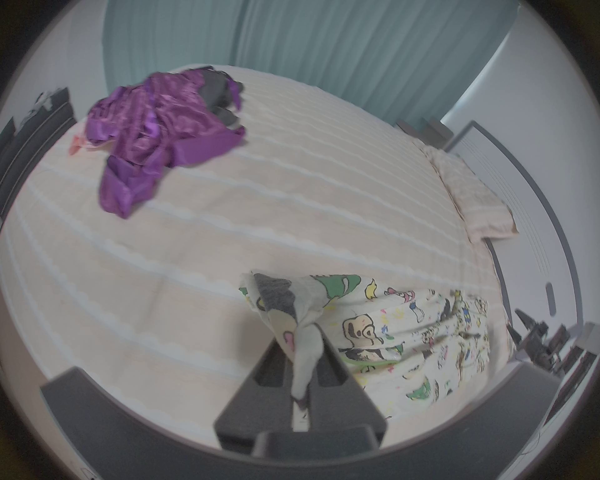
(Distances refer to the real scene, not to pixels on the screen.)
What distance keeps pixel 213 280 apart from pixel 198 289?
2.0 cm

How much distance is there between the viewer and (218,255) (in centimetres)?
17.2

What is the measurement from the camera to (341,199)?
11.12 inches

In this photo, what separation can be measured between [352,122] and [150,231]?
28.84 inches

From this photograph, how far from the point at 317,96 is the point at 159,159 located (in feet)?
2.721

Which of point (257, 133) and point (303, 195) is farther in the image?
point (257, 133)

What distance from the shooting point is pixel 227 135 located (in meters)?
0.233

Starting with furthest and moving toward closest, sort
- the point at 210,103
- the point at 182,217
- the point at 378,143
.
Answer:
1. the point at 378,143
2. the point at 210,103
3. the point at 182,217

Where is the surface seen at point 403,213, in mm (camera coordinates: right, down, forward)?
(244, -61, 336)

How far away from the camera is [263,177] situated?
24.9 cm

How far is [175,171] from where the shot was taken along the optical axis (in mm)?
203

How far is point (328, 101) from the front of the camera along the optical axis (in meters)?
0.648

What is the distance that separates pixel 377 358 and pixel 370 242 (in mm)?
173

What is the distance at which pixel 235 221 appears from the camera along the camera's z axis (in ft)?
0.650

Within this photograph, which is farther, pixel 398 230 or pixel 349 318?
pixel 398 230

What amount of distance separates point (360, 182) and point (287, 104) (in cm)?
39.8

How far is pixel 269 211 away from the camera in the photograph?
222 mm

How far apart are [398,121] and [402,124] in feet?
0.148

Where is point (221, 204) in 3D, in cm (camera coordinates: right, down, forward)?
(-10.4, -4.8, 20.3)

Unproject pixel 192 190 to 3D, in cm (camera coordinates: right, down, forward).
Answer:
(-15.0, -7.1, 19.9)

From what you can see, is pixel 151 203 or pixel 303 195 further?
pixel 303 195

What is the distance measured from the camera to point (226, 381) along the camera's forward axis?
4.57 inches

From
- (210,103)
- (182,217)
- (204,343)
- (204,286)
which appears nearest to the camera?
(204,343)
